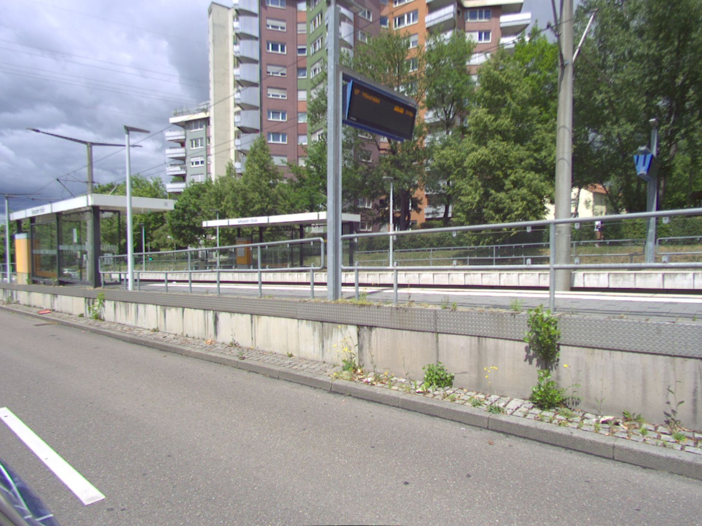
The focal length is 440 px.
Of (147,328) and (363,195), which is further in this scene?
(363,195)

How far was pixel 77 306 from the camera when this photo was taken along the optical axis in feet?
44.1

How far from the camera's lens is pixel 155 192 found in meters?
73.8

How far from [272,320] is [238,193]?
31879mm

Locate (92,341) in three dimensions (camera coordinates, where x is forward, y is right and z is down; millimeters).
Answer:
(9637, -5638, 1659)

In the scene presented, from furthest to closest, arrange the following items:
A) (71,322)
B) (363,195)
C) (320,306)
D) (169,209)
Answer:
(363,195)
(169,209)
(71,322)
(320,306)

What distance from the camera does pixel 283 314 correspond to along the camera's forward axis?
665 centimetres

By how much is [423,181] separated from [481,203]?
11007 millimetres

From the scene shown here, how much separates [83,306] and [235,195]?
29545mm

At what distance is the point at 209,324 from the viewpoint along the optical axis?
26.8ft

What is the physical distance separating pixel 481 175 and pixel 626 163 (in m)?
7.80

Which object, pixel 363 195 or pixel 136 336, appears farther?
pixel 363 195

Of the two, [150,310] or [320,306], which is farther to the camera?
[150,310]

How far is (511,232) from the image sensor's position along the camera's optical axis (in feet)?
72.8

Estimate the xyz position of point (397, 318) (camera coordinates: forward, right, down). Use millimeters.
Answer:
(5246, 559, 646)

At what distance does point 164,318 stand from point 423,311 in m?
6.60

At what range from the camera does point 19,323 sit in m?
13.5

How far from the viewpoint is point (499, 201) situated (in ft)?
73.4

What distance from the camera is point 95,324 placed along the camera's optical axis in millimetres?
11815

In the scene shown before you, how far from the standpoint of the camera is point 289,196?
39.2m

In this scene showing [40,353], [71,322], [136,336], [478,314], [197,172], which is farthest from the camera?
[197,172]

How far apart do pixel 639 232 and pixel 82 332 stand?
26.8 meters

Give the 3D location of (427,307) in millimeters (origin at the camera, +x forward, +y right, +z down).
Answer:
(5040, 888, 492)
